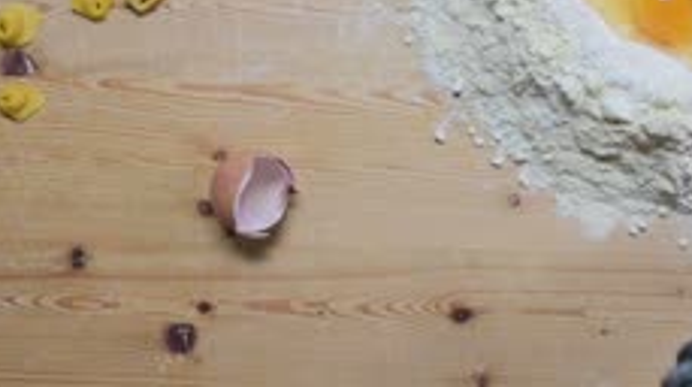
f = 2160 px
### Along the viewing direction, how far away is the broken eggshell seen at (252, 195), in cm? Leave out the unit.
121.1

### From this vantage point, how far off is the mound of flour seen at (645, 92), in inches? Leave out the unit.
46.4

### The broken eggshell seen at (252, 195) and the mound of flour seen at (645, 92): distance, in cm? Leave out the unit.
22.8

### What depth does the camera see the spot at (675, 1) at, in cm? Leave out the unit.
121.9

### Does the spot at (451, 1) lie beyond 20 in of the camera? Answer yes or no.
yes

